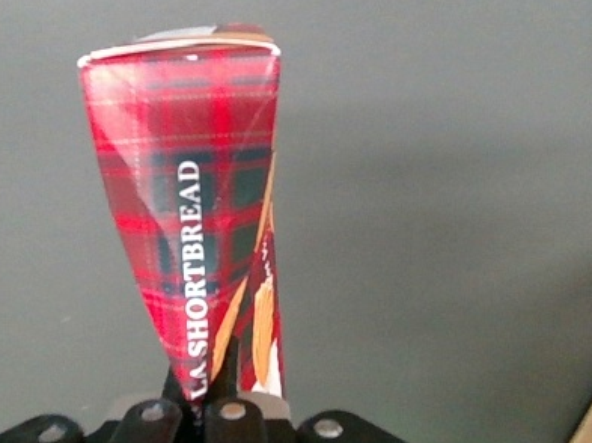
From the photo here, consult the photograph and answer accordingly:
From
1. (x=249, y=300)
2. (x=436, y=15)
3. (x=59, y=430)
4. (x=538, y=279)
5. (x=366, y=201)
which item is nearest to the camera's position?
(x=59, y=430)

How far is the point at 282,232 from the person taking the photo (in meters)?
0.615

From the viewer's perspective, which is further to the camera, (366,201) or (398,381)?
(398,381)

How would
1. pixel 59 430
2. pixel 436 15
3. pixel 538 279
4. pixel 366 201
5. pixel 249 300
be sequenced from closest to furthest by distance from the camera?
pixel 59 430, pixel 249 300, pixel 436 15, pixel 366 201, pixel 538 279

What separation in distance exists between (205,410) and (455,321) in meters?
0.587

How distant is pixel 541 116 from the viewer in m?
0.598

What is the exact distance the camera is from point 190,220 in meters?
0.118

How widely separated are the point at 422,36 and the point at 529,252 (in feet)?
0.853

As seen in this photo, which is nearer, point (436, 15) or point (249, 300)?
point (249, 300)

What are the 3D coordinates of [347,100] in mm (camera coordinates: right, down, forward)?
(50, -119, 573)

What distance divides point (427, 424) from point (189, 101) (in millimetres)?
678

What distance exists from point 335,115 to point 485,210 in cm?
19.0

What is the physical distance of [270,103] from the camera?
11.7 cm

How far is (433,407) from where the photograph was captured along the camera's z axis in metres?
0.707

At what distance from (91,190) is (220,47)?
1.668ft

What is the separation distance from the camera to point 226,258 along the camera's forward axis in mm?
123

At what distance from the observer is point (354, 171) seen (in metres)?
0.599

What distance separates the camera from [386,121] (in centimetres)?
58.5

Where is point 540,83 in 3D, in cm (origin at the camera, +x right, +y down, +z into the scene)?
(23.9, -13.6, 58.6)

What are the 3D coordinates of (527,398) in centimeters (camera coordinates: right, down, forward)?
(26.5, 20.2, 71.4)

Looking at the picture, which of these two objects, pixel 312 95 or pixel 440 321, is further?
pixel 440 321

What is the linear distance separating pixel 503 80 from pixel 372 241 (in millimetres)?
207

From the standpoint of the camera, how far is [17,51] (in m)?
0.526
